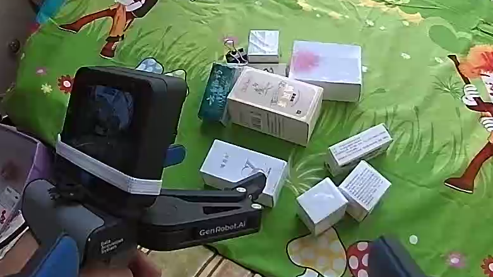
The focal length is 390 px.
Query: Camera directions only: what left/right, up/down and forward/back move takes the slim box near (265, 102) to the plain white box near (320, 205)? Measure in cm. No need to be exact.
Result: Right by 5 centimetres / down by 10 centimetres / back by 6 centimetres
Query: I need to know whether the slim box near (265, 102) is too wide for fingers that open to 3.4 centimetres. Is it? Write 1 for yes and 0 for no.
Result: 1
